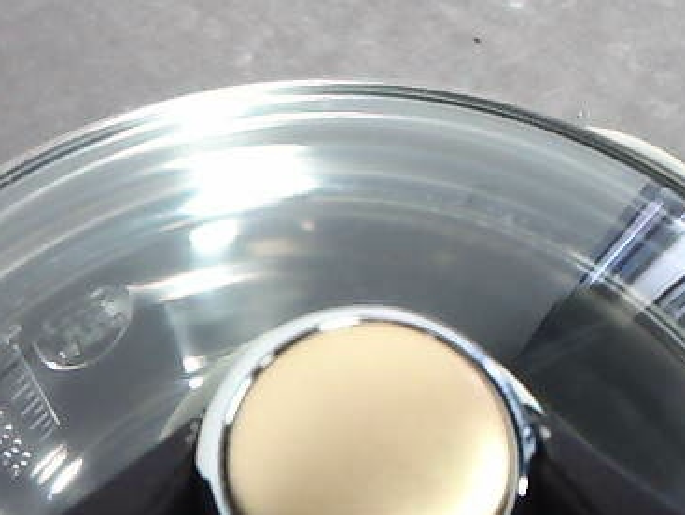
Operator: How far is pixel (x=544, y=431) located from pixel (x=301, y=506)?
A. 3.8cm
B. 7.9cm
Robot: A
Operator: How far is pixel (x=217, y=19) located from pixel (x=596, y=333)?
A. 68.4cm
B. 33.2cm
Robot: B
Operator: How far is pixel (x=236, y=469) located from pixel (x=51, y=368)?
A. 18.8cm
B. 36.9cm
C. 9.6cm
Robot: C
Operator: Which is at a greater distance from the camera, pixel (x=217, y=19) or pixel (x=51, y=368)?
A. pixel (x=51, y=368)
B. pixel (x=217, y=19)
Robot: B
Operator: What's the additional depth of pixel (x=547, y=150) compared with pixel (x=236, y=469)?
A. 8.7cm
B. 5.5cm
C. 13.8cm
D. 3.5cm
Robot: A
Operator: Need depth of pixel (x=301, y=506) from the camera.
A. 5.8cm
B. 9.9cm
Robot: B
